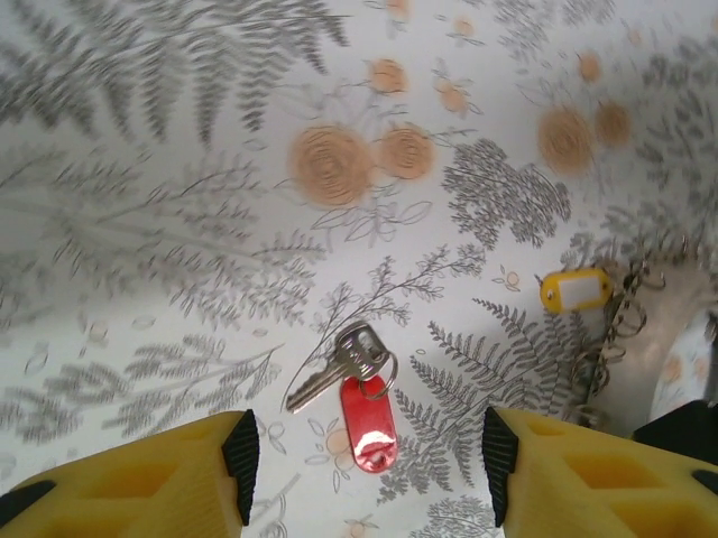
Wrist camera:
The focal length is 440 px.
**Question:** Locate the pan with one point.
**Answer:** No pan in view, so I can't say.

